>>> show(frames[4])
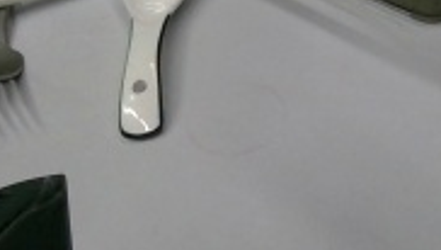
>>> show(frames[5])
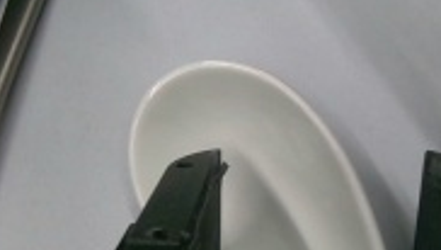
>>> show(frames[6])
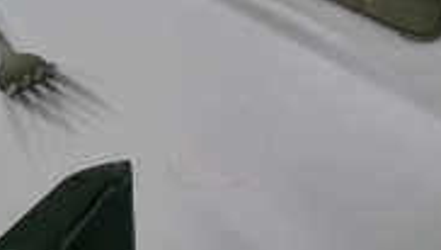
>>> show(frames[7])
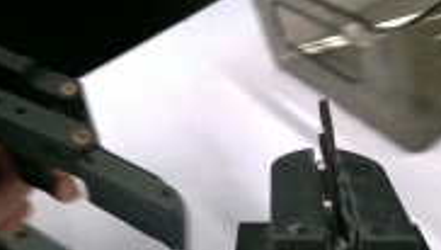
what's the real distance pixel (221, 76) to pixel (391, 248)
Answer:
about 343 millimetres
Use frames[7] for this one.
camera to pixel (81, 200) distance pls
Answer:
about 354 millimetres
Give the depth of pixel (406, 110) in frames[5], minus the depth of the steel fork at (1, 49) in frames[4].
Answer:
-150 millimetres
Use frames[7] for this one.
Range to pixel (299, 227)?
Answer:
about 75 millimetres
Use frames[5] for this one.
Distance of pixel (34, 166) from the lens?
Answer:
about 134 millimetres
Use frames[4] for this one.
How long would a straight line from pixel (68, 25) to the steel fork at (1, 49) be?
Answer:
about 34 millimetres
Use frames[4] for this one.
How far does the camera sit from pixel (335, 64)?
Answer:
about 219 millimetres
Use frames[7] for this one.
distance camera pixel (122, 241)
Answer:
about 306 millimetres
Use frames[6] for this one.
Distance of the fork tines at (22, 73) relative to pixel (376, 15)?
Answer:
about 159 millimetres
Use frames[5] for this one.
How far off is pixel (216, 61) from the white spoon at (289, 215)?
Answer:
about 44 millimetres
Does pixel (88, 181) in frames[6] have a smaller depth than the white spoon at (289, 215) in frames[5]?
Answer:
yes
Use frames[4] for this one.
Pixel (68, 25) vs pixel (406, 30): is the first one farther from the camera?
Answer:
yes
